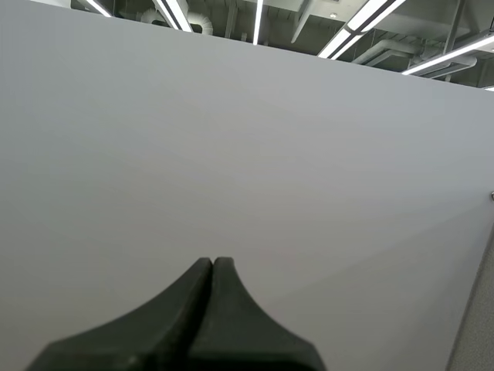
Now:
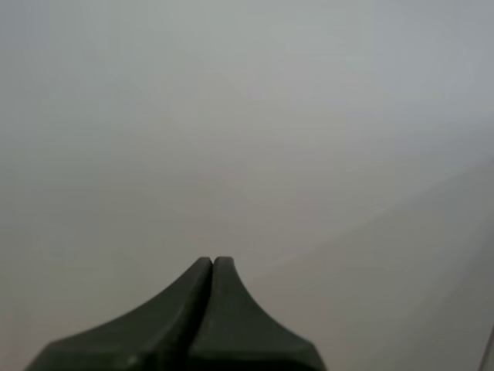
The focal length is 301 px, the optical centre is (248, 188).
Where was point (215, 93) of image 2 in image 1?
[197, 148]
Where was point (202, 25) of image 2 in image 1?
[189, 87]
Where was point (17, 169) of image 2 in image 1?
out of view
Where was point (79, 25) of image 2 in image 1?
[72, 76]
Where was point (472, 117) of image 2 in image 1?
[425, 186]
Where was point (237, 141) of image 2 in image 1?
[214, 193]
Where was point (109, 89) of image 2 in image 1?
[95, 137]
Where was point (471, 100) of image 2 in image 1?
[425, 171]
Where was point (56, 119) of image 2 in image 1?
[40, 160]
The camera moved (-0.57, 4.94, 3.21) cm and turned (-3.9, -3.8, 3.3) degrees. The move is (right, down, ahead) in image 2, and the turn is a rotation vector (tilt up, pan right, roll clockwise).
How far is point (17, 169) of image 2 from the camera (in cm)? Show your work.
Match in image 1: out of view, so can't triangulate
Depth ≈ 48.7 cm
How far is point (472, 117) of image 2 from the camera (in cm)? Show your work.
Match in image 1: (425, 186)
Lens distortion: small
With the camera's turn undone = (425, 186) rotated by (3.9, 3.8, -3.3) degrees = (453, 154)
Shift in y = 154 − 117 = 37 px
Pixels from centre = 154 − 188 = -34 px
Depth = (focal length × move down − pixels from centre × move ahead) ÷ shift = (301 × 4.94 − (-34) × 3.21) ÷ 37 = (1486.94 − (-109.14)) ÷ 37 = 1596.08 ÷ 37 = 43.1 cm
